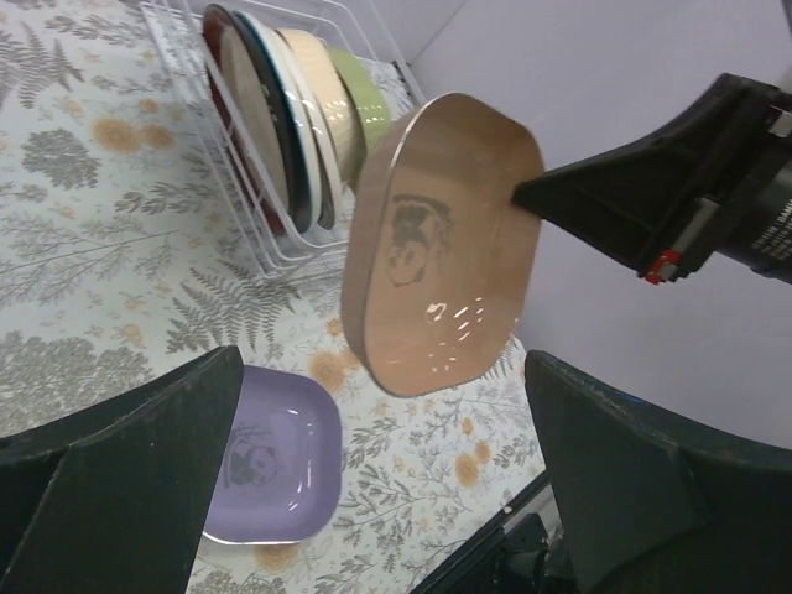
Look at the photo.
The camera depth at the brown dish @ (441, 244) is 281 millimetres.
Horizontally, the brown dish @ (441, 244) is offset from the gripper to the right.
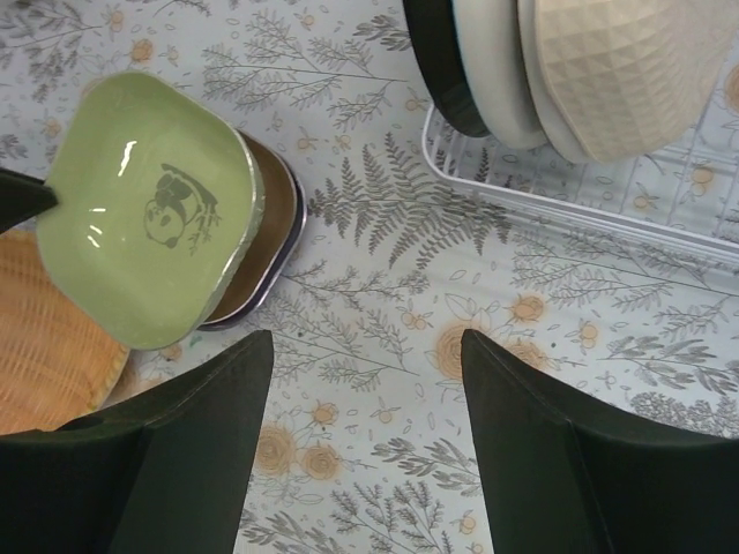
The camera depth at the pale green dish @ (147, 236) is 308 millimetres.
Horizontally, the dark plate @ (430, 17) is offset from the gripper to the right.
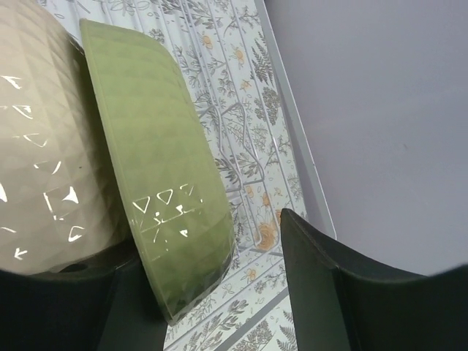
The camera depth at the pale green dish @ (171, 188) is 95 millimetres.
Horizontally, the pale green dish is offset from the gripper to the left.
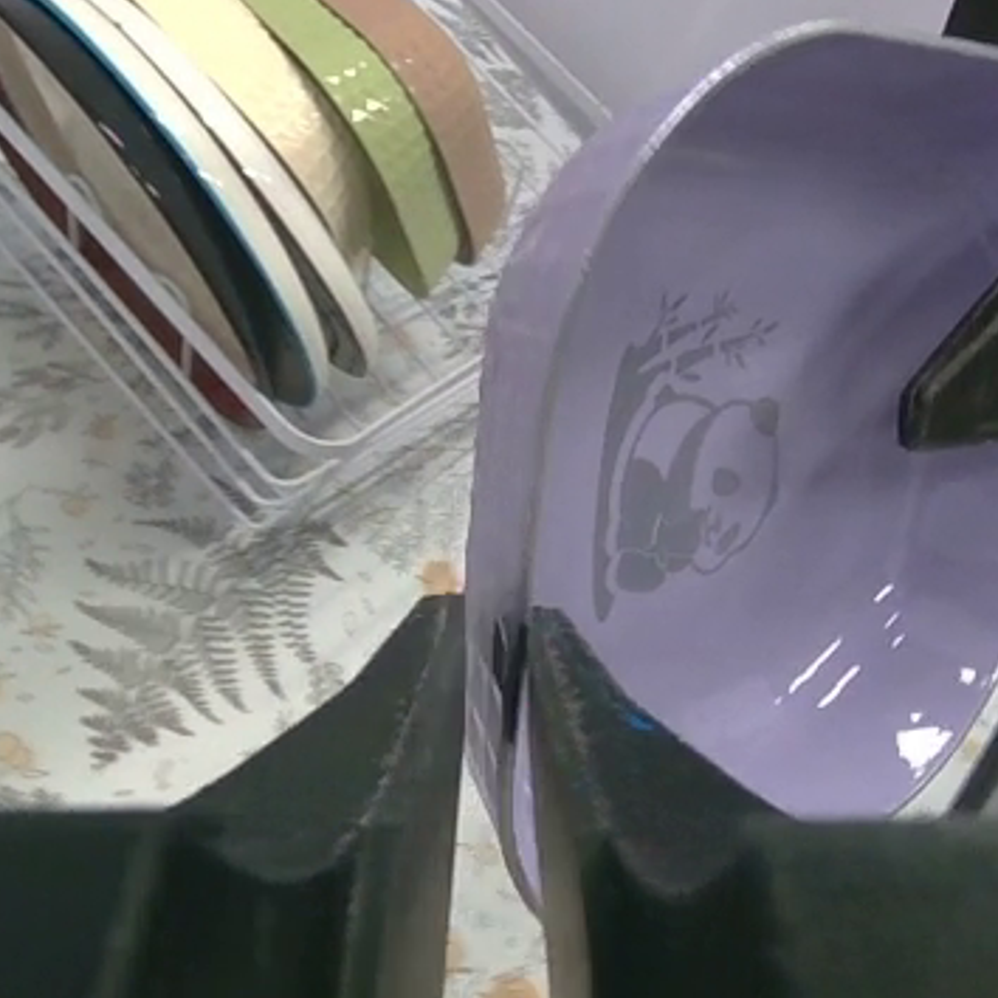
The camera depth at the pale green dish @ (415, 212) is 448 millimetres.
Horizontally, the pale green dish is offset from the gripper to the left.
